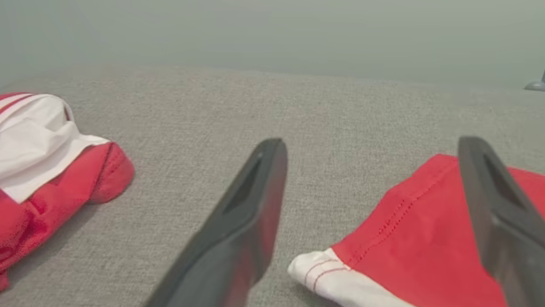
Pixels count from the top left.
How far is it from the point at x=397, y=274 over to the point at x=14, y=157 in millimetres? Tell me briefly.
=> Roughly 208 mm in a straight line.
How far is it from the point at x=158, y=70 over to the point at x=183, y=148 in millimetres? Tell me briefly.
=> Roughly 148 mm in a straight line.
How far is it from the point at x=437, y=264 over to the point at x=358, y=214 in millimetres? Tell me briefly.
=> Roughly 59 mm in a straight line.
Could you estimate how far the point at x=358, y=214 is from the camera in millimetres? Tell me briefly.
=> Approximately 247 mm.
